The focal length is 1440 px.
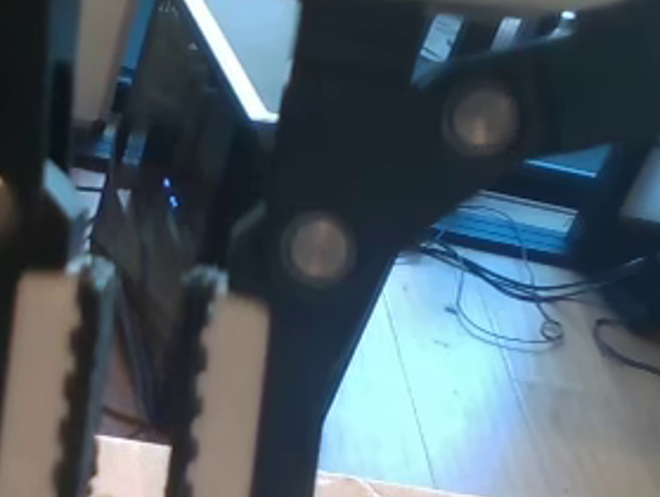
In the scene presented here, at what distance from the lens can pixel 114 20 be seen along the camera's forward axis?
2302 millimetres

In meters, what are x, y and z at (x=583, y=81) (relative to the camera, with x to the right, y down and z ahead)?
(0.022, -0.015, 0.132)

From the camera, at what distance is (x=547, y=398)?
7.415ft

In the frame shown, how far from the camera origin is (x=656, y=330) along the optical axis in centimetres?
254.0

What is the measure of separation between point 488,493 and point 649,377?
0.511m

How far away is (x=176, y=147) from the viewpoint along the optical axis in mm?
1914

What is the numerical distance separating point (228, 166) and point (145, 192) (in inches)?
13.61

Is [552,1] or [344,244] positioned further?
[344,244]

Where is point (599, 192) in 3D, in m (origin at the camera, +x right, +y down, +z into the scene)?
(0.476, -0.098, 2.651)

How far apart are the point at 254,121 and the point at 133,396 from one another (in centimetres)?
47.1

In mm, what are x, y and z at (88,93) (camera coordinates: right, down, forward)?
(-400, -258, 2379)

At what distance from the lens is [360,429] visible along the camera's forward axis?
203.6 centimetres

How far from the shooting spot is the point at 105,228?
7.035 feet

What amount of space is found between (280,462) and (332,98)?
0.117ft

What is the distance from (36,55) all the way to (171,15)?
1.865 metres

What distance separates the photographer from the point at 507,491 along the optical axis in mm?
2032

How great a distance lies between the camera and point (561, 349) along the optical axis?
239.3cm

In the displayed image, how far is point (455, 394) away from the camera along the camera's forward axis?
7.190ft
